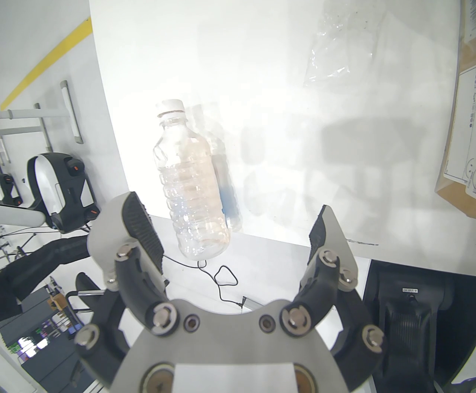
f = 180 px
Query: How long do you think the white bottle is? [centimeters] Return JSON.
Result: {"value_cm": 18.1}
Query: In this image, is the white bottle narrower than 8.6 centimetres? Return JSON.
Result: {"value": true}
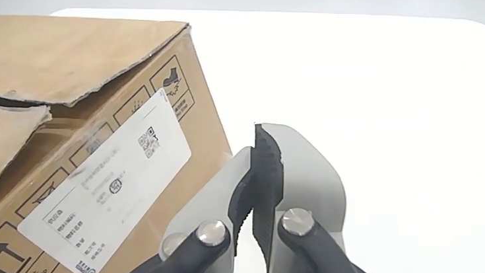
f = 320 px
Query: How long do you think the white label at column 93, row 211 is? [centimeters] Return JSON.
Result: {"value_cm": 12.6}
